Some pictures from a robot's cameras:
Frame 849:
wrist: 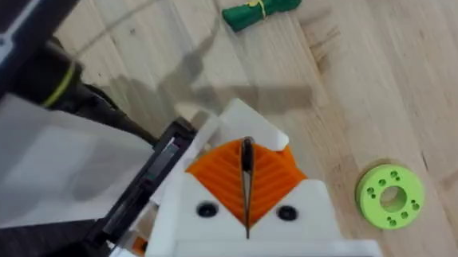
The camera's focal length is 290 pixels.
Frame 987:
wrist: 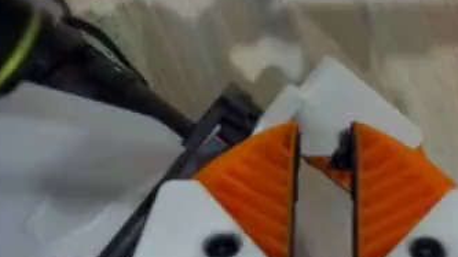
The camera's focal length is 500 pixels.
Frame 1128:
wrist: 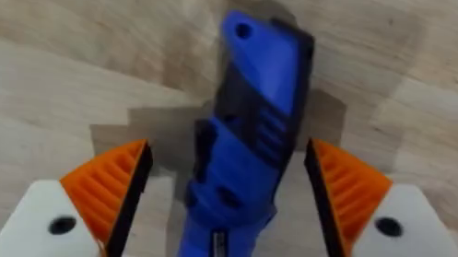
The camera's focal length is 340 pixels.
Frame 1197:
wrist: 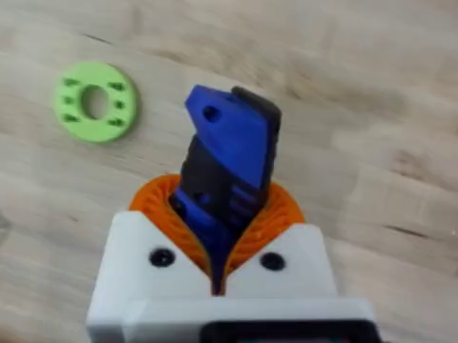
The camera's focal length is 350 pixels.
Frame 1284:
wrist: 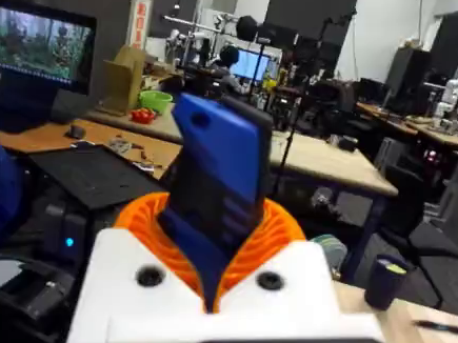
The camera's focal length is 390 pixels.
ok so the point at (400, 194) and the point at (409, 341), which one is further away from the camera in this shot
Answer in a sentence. Between the point at (400, 194) and the point at (409, 341), the object deeper in the scene is the point at (400, 194).
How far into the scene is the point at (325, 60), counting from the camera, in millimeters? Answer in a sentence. The scene depth at the point at (325, 60) is 5580 millimetres.
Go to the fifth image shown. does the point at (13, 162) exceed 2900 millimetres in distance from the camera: no
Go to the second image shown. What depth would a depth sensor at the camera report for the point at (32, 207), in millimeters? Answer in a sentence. From the lens, the point at (32, 207) is about 173 millimetres away.
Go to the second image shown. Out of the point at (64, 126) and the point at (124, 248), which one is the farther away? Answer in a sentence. Measured from the camera, the farther of the point at (64, 126) and the point at (124, 248) is the point at (124, 248).
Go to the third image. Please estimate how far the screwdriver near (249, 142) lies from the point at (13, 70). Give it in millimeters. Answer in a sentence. The Euclidean distance from the screwdriver near (249, 142) to the point at (13, 70) measures 137 millimetres.
